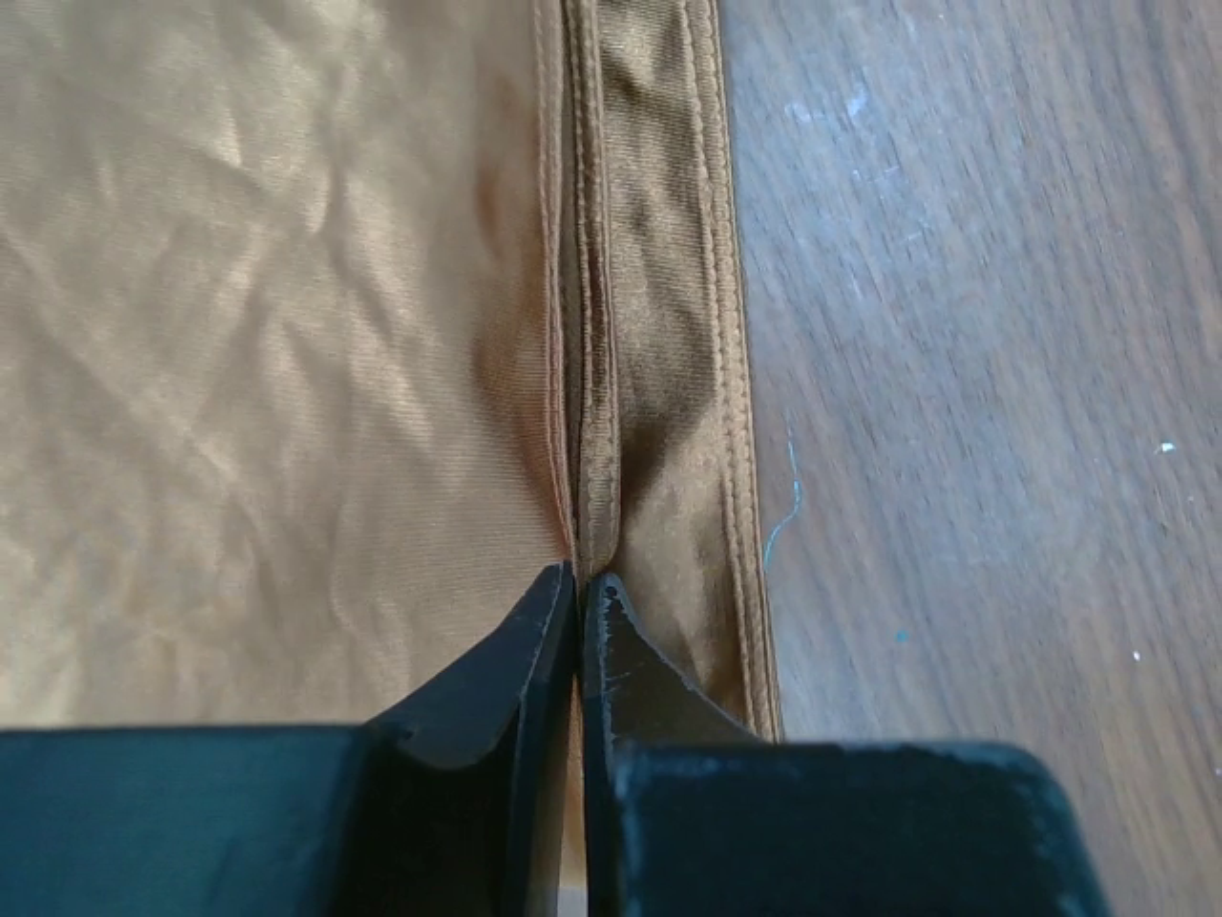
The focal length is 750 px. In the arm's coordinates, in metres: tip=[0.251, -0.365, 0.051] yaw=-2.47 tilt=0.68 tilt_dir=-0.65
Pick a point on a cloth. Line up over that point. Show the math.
Cloth: pixel (371, 297)
Where the gripper would land: (601, 560)
Gap right in the image ≈ -0.054 m
Gap up in the image ≈ 0.057 m
Image right, in the arm's axes = (cos(yaw), sin(yaw)) = (cos(-2.47), sin(-2.47)) = (-0.783, -0.622)
Image up, in the arm's axes = (-sin(yaw), cos(yaw)) = (0.622, -0.783)
Move = gap right × image right + gap up × image up = -0.054 × (-0.783, -0.622) + 0.057 × (0.622, -0.783) = (0.078, -0.011) m
New position = tip + move = (0.251, -0.365) + (0.078, -0.011) = (0.329, -0.376) m
Distance to move = √(0.078² + (-0.011)²) = 0.079 m
Already lined up (within 0.02 m)? 0.079 ≥ 0.02, so no
